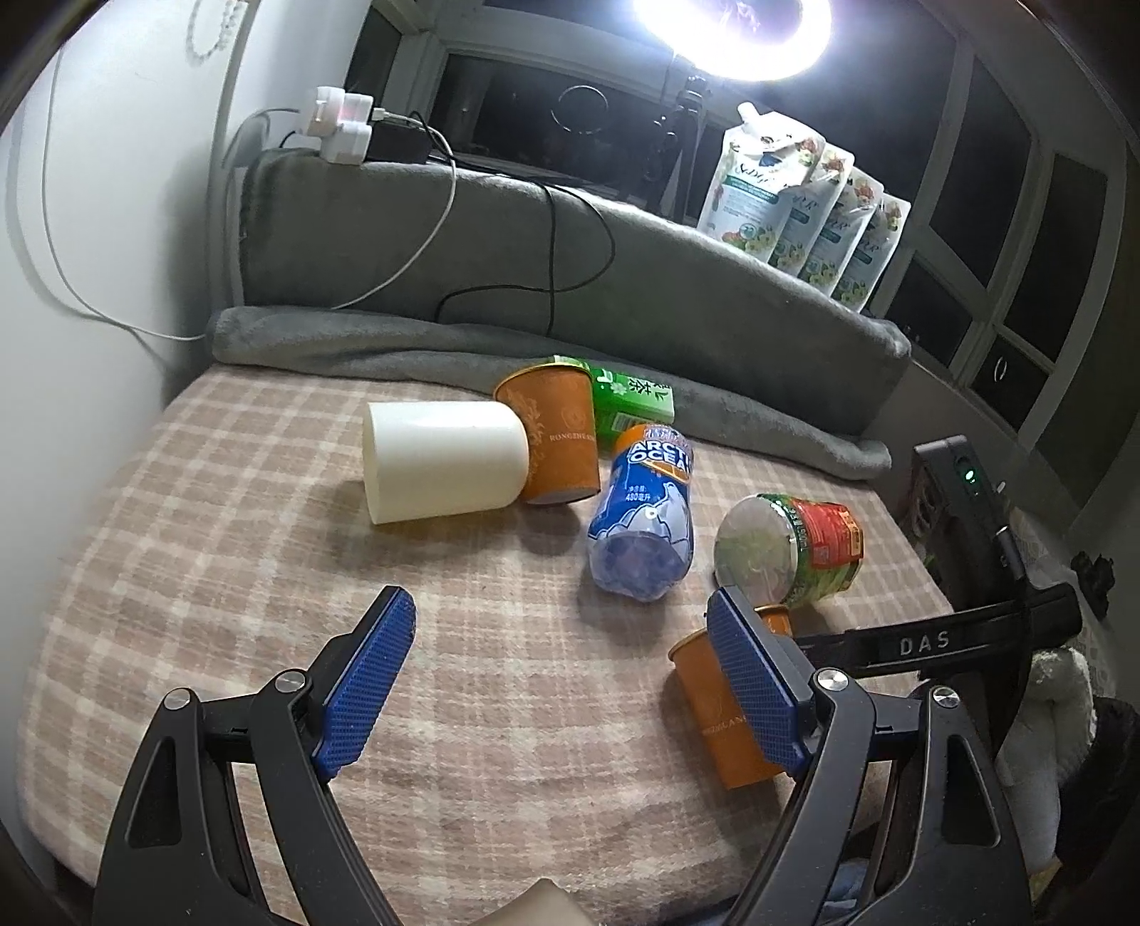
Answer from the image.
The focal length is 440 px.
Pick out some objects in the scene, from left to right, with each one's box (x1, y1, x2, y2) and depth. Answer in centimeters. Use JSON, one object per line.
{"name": "white cylindrical cup", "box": [363, 402, 529, 525], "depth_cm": 23.3}
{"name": "orange paper cup", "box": [494, 362, 601, 505], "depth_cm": 28.6}
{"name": "green drink carton", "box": [554, 356, 675, 447], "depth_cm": 36.9}
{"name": "blue plastic bottle", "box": [588, 424, 694, 603], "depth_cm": 24.0}
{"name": "orange paper cup", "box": [668, 606, 792, 789], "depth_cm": 16.3}
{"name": "white refill pouch", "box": [698, 103, 824, 262], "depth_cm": 40.5}
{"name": "white refill pouch", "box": [770, 145, 855, 276], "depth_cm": 44.2}
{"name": "white refill pouch", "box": [799, 167, 884, 296], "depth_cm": 46.4}
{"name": "white refill pouch", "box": [832, 193, 911, 312], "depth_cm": 47.0}

